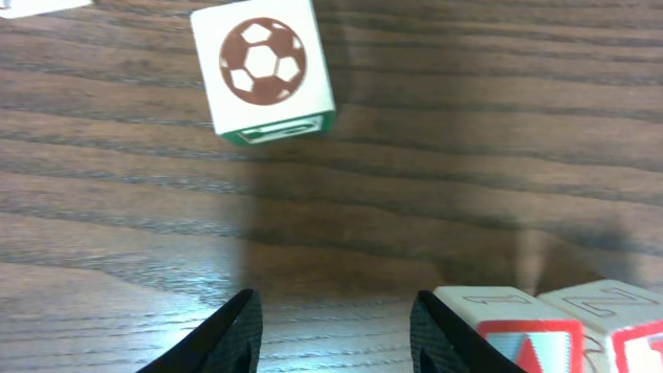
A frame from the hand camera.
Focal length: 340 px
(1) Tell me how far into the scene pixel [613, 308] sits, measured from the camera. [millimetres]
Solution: 98 mm
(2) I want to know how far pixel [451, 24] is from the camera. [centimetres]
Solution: 12 cm
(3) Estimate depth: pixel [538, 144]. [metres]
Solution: 0.12 m
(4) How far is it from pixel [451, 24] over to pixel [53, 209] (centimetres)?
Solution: 14 cm
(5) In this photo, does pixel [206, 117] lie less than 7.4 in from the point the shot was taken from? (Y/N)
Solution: Y
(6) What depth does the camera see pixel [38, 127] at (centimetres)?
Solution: 11 cm
